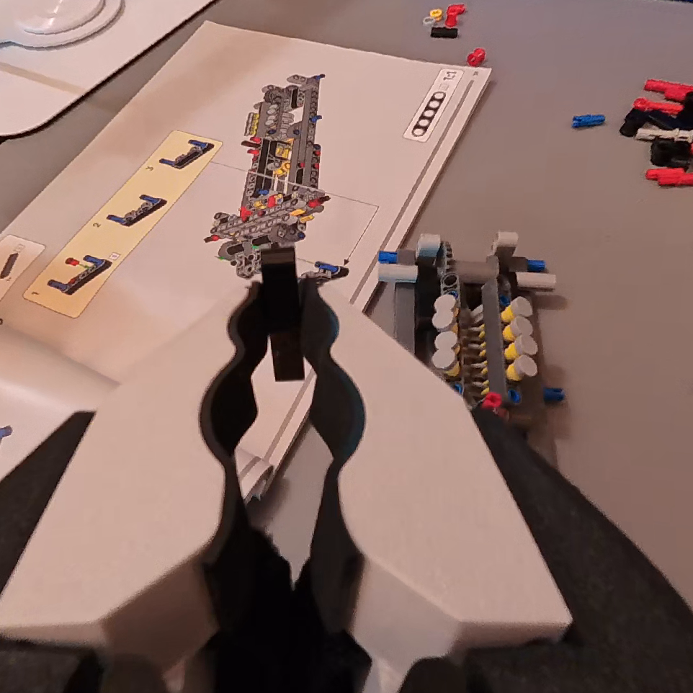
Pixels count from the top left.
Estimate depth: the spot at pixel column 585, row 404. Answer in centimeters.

23.1

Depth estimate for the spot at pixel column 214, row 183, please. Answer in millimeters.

302

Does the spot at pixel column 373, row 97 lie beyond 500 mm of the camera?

No

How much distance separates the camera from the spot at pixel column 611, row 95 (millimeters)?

331

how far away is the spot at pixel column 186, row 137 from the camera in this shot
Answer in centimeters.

32.4

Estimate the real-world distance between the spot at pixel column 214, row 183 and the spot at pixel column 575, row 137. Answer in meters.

0.188

